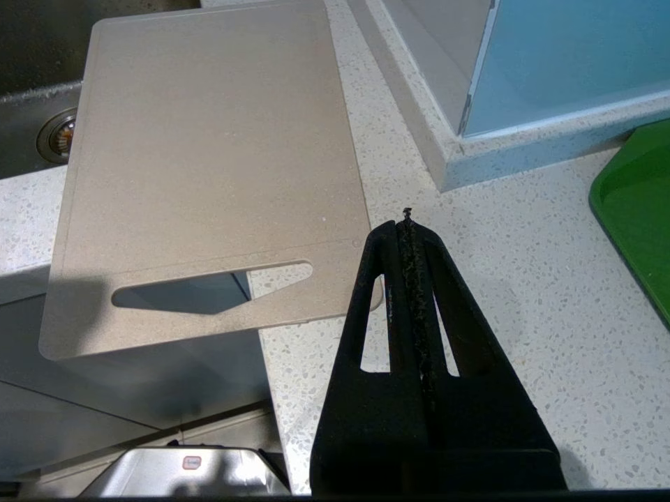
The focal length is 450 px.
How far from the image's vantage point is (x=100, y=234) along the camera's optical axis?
0.37 metres

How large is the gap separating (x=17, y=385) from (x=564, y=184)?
0.65m

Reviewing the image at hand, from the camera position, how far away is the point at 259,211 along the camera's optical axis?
36.3 centimetres

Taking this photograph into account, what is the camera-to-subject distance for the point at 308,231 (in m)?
0.35

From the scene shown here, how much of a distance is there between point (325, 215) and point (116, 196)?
176 millimetres

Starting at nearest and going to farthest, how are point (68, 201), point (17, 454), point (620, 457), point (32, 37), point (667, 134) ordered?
point (620, 457), point (667, 134), point (68, 201), point (32, 37), point (17, 454)

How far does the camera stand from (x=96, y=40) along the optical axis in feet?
1.57

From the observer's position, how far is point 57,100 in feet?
2.48

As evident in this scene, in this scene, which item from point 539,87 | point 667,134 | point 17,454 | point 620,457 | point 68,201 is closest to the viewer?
point 620,457

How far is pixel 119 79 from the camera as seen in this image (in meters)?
0.45

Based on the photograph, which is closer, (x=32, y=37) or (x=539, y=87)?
(x=539, y=87)

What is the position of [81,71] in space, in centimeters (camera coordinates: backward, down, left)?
(-75.2, -29.3, 41.2)

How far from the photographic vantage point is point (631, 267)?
12.38 inches

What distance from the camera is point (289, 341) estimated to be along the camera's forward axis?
12.51 inches

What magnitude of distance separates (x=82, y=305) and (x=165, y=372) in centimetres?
36.1

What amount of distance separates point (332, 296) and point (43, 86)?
70.9 cm

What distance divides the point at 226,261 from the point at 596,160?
12.42 inches

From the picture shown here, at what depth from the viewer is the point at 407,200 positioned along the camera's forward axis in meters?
0.36

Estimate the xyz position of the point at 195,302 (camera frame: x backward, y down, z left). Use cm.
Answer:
(-35.4, 4.1, 10.8)

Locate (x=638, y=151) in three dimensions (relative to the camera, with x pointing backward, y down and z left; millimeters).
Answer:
(-340, -79, -241)

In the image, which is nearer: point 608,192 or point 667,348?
point 667,348

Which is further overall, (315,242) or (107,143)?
(107,143)

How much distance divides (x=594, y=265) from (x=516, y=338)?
88 mm
